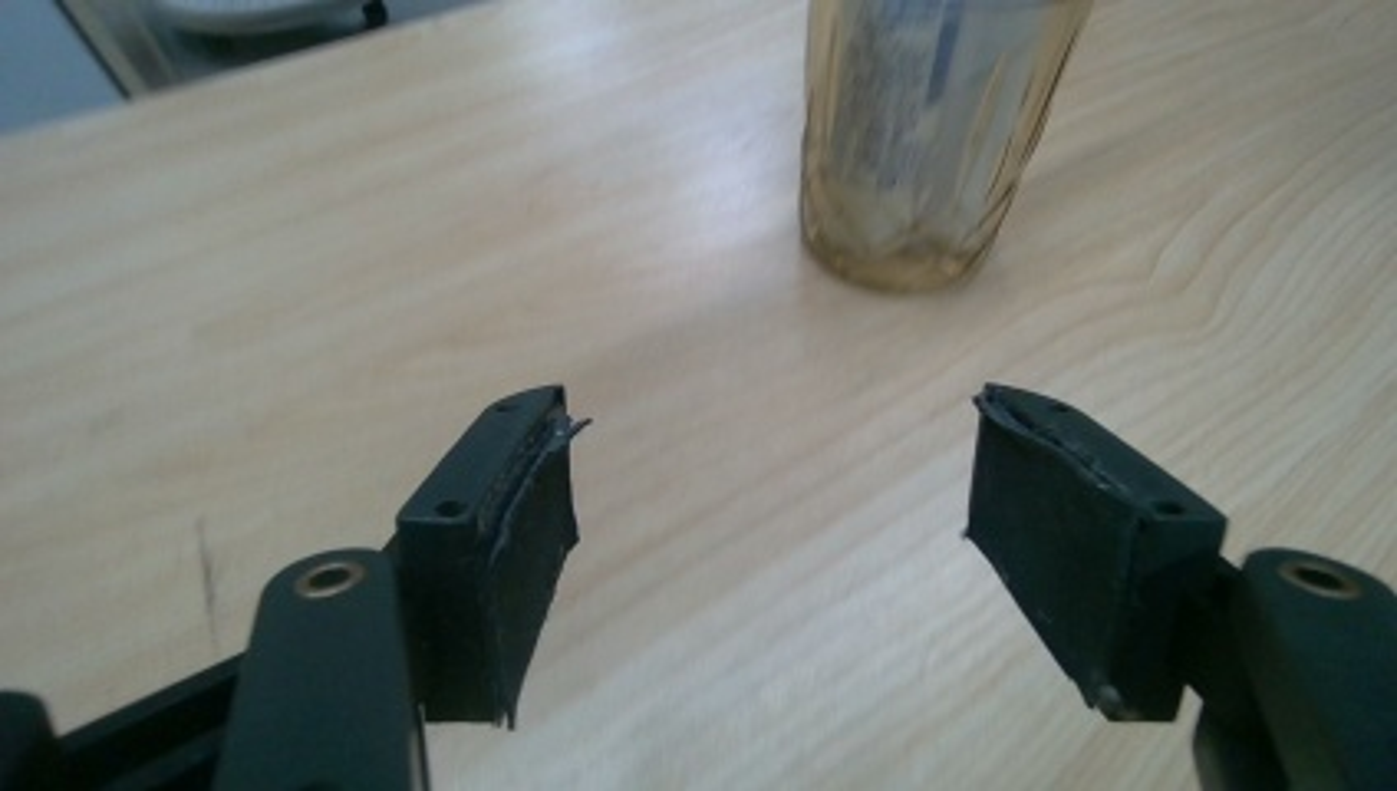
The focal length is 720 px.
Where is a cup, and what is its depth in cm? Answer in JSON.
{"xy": [930, 143], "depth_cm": 21.3}
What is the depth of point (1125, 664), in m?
0.074
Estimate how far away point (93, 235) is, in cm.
28.1
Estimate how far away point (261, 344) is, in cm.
24.3
